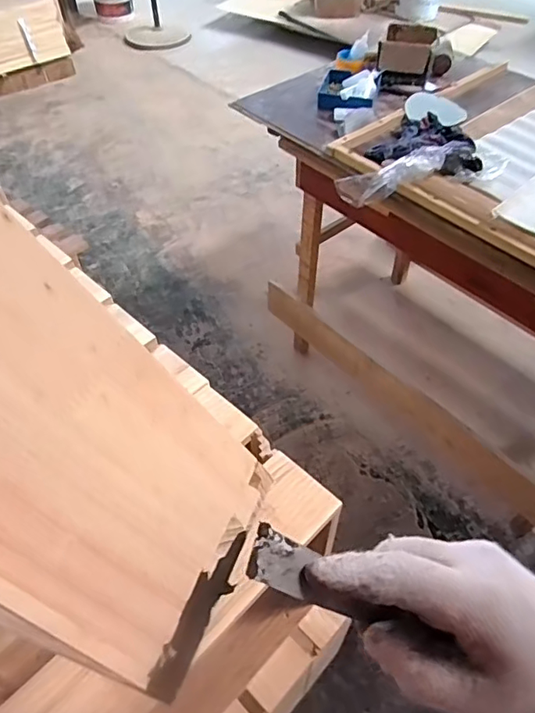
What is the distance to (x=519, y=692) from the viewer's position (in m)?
0.23

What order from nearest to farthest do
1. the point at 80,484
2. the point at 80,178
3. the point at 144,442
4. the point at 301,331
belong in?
the point at 80,484
the point at 144,442
the point at 301,331
the point at 80,178

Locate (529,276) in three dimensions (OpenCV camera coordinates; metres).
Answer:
(0.477, -0.145, 0.942)

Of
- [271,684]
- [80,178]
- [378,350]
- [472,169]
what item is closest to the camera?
[271,684]

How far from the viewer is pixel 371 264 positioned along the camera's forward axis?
2069mm

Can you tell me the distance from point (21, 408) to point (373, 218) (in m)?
1.10

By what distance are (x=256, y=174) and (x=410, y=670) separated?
251.8 centimetres

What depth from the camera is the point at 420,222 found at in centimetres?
108.2

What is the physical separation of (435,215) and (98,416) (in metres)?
0.97

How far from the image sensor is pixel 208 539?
0.817 ft

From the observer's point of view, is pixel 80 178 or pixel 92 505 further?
pixel 80 178

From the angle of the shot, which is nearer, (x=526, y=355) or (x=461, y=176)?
(x=461, y=176)

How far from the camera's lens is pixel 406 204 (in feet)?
3.55

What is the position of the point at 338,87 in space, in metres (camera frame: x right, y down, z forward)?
(0.178, -0.676, 1.304)

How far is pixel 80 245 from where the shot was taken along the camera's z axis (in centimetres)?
202.3

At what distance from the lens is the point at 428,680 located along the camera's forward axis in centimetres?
23.8

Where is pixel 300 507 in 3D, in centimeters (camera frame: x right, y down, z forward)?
(3.6, 16.7, 57.1)

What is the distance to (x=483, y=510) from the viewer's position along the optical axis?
1470 millimetres

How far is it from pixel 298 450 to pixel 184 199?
138.5 centimetres

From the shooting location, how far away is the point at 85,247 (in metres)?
2.02

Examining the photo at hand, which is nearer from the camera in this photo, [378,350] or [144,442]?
[144,442]

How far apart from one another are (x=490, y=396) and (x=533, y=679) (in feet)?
5.22

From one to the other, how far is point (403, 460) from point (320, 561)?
137.0 cm
